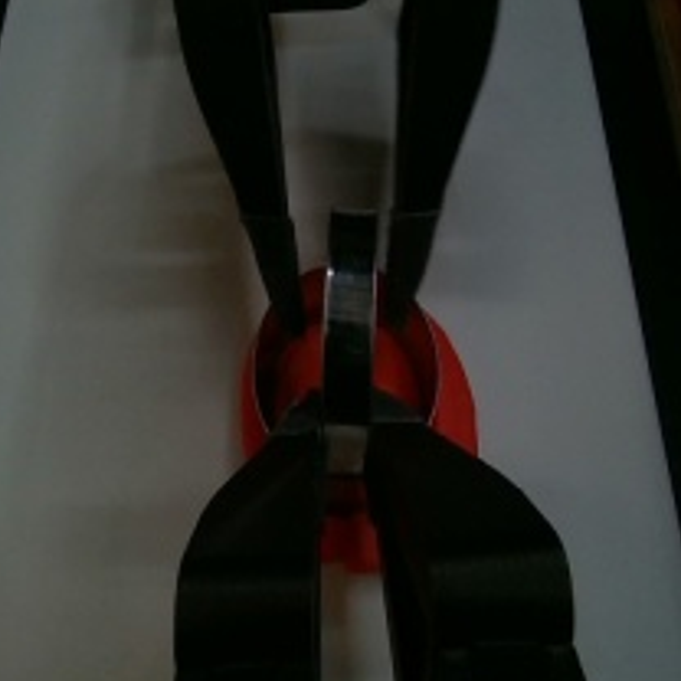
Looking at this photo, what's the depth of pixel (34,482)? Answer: approx. 180 millimetres
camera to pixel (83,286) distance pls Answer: approx. 204 millimetres
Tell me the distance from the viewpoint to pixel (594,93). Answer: approx. 235 millimetres
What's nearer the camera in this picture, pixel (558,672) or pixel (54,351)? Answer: pixel (558,672)
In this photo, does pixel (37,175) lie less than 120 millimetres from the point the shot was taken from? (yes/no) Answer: no
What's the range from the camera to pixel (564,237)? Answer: approx. 212 millimetres
